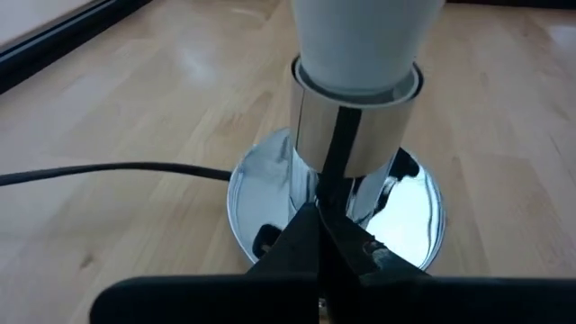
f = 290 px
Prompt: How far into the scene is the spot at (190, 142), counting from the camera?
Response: 192 millimetres.

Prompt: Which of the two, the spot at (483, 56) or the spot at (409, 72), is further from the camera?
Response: The spot at (483, 56).

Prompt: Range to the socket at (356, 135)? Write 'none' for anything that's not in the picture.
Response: 80 millimetres.

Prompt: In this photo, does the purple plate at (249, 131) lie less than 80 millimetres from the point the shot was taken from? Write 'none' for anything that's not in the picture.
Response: none

